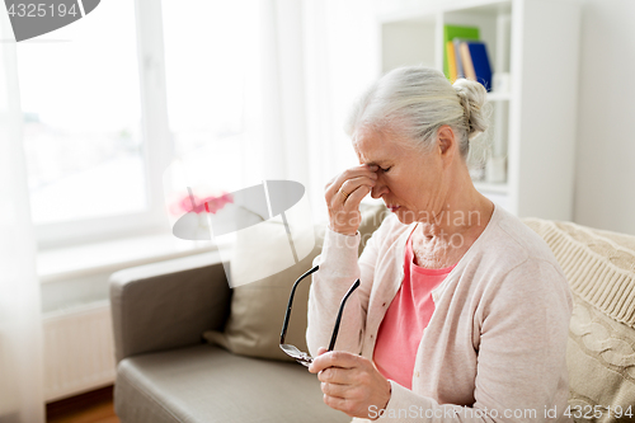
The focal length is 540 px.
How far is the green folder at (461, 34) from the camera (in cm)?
209.9
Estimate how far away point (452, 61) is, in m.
2.073
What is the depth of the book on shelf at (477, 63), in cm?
204.5
